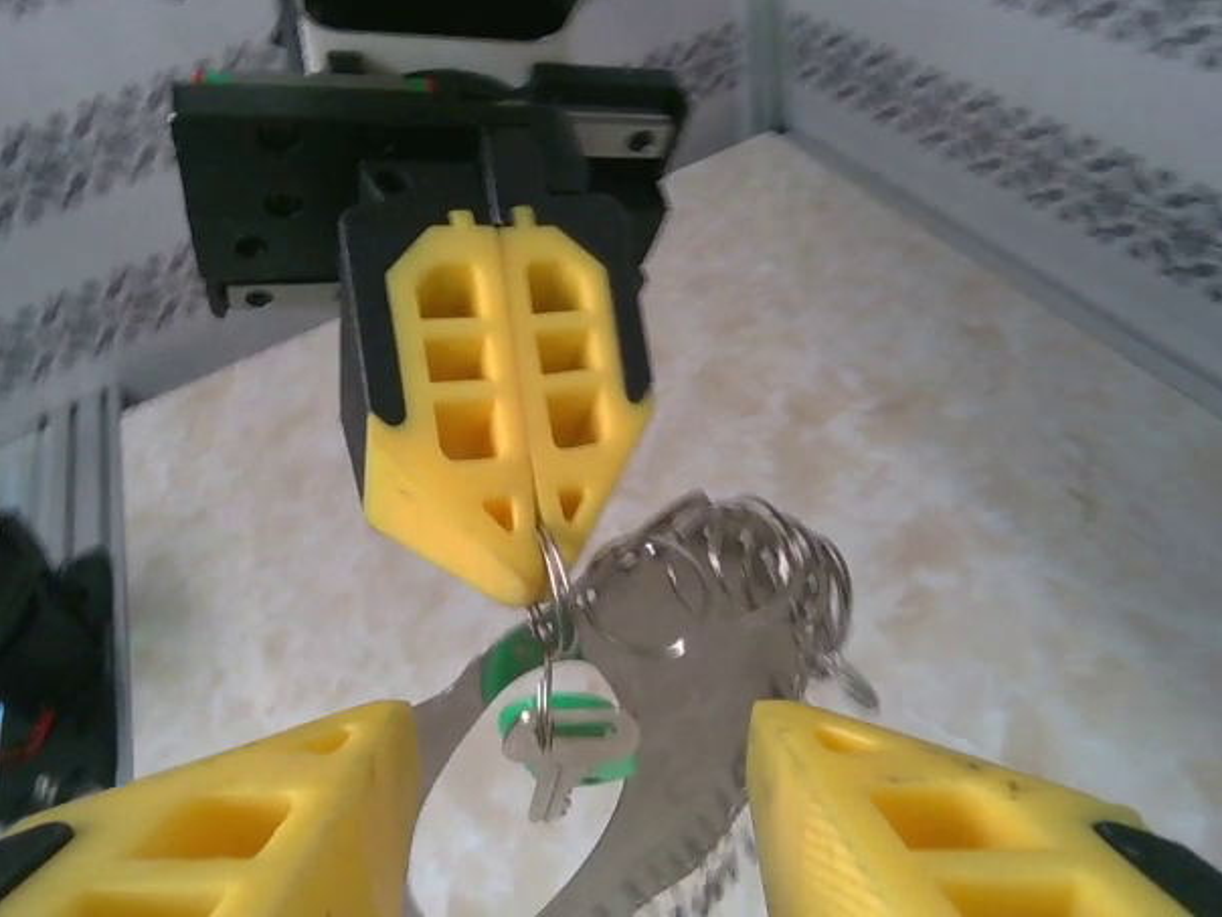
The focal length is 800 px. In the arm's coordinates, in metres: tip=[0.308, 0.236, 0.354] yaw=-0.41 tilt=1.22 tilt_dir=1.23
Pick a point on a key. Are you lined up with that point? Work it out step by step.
Key: pixel (589, 739)
Going straight down, the gripper lands: below the picture
Offset right in the picture ~ -0.007 m
Offset up in the picture ~ 0.018 m
Picture right, in the arm's axes = (cos(yaw), sin(yaw)) = (cos(-0.41), sin(-0.41)) = (0.917, -0.399)
Picture up, in the arm's axes = (-sin(yaw), cos(yaw)) = (0.399, 0.917)
Move = offset right * picture right + offset up * picture up = -0.007 * (0.917, -0.399) + 0.018 * (0.399, 0.917) = (0.001, 0.019) m
Target = tip + move = (0.308, 0.236) + (0.001, 0.019) = (0.309, 0.255) m
Length of the move = sqrt(0.001**2 + 0.019**2) = 0.019 m
Lined up (within 0.02 m)? 0.019 < 0.02, so yes
